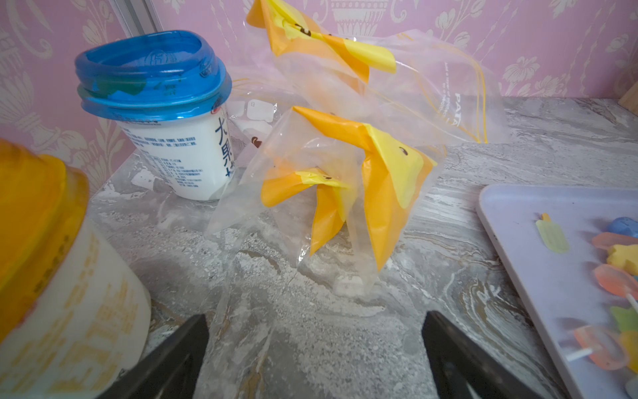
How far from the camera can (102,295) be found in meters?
0.107

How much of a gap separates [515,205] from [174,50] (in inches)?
12.77

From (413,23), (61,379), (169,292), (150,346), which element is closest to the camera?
(61,379)

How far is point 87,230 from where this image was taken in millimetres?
105

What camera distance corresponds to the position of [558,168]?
25.0 centimetres

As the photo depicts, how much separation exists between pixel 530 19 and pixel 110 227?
57.9 cm

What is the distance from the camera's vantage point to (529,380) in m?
0.129

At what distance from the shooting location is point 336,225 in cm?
18.2

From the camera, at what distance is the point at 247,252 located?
18.2 centimetres

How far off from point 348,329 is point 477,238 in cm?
13.3

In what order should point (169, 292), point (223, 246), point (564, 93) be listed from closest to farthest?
point (169, 292)
point (223, 246)
point (564, 93)

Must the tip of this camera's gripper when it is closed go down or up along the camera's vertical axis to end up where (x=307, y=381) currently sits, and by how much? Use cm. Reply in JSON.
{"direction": "down", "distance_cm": 5.0}

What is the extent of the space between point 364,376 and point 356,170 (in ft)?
0.375

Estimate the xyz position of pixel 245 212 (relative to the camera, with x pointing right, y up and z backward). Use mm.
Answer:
(-64, -14, -202)

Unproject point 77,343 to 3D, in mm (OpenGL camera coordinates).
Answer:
(-100, -58, -94)

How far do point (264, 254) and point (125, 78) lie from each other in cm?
14.2

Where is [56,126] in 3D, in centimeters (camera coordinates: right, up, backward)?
(-28.6, 7.1, -24.5)

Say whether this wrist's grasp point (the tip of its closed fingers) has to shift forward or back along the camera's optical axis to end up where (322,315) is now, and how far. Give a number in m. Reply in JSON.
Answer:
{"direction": "forward", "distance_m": 0.057}

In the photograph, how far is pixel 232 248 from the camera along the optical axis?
0.185 metres

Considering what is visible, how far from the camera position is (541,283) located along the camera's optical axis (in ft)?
0.531

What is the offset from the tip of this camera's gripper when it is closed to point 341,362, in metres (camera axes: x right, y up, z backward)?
(0.015, -0.044, -0.040)

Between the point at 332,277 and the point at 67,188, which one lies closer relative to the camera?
the point at 67,188

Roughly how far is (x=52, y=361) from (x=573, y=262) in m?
0.312

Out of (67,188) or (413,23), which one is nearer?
(67,188)

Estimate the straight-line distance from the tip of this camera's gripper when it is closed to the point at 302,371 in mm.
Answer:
61

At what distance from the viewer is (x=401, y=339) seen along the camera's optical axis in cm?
14.4

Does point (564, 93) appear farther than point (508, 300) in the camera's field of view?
Yes
